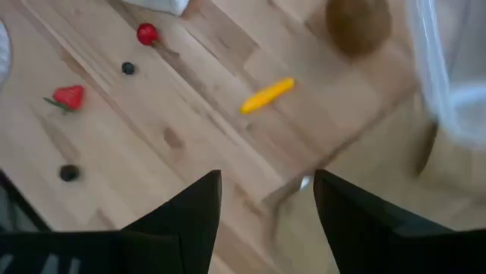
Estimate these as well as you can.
Starting at the middle of the photo, does the path to the dark berry at <70, 171> head towards or away from the right border?
Answer: Away from
If you read the image row by row starting at the bottom edge, which of the brown kiwi-like ball at <358, 18> or the strawberry at <68, 95> comes up first?
Answer: The strawberry
Relative to the brown kiwi-like ball at <358, 18>, does the dark berry at <70, 171> belong to the background or the foreground of the shot?
Answer: The background
With +z pointing forward from the camera, does the strawberry at <68, 95> have the greater z coordinate compared with the brown kiwi-like ball at <358, 18>?
Answer: Yes
From the camera's view, which side of the brown kiwi-like ball at <358, 18> should you push, right or left, to slide it toward the red berry at <147, 34>?
Answer: Right
Looking at the front of a transparency of this image, is the brown kiwi-like ball at <358, 18> on the left or right of the strawberry at <68, 95>?
Answer: Right
